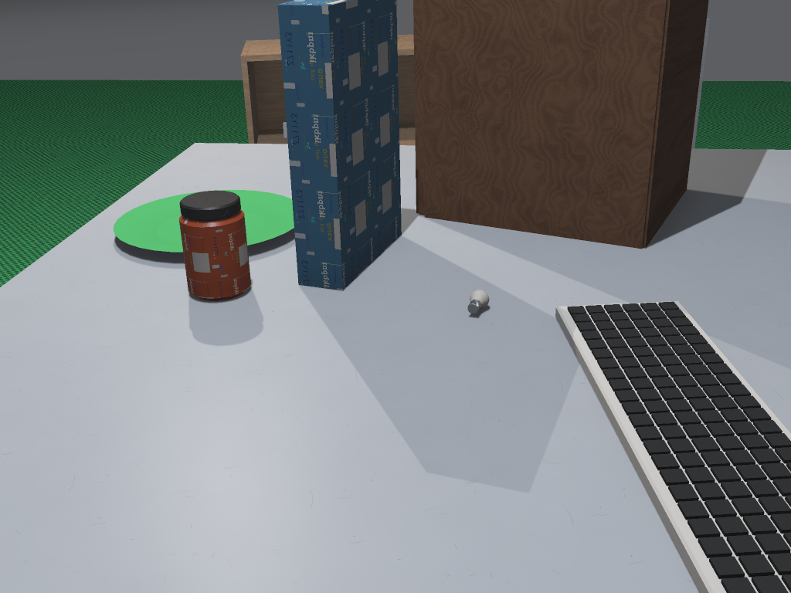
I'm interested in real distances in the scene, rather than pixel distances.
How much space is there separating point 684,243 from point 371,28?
47.1 centimetres

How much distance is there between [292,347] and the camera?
0.871 m

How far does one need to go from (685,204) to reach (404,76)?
120.0 cm

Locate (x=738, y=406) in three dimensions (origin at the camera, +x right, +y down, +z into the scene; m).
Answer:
(0.283, 0.091, 0.726)

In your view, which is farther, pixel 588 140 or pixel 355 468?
pixel 588 140

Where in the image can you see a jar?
(215,245)

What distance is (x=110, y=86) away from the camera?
5455 millimetres

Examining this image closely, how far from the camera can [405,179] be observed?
138.7 cm

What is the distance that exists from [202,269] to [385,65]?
12.60 inches

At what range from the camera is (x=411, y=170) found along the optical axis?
4.704 ft

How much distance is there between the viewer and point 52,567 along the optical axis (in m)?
0.588

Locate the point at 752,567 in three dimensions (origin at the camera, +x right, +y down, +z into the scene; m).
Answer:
(0.223, 0.169, 0.549)

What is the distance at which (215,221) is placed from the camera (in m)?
0.939

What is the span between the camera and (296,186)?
96.3cm

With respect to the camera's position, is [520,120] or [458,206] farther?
[458,206]

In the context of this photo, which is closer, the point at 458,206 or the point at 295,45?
the point at 295,45

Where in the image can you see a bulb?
[478,301]

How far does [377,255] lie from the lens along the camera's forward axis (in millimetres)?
1082

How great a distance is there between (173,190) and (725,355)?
0.871 metres
